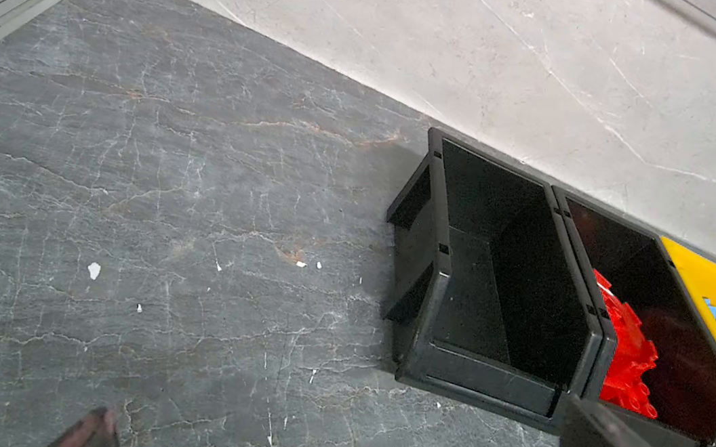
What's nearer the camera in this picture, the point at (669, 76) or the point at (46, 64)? point at (46, 64)
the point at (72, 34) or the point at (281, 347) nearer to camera point at (281, 347)
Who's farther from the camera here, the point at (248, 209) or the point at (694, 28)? point at (694, 28)
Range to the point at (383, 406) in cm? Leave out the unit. 29.4
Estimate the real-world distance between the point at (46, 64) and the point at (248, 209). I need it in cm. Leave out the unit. 19.0
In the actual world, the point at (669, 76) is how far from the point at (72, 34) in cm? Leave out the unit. 62.8
